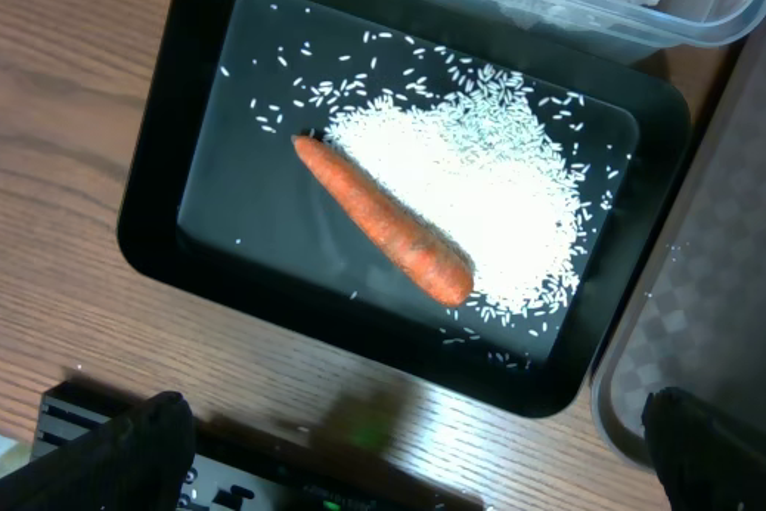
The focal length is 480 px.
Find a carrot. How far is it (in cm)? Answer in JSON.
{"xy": [427, 259], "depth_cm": 26.7}
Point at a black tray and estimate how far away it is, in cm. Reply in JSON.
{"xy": [191, 244], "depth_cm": 30.5}
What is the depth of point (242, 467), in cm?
30.1
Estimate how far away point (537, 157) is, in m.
0.276
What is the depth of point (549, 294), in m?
0.287
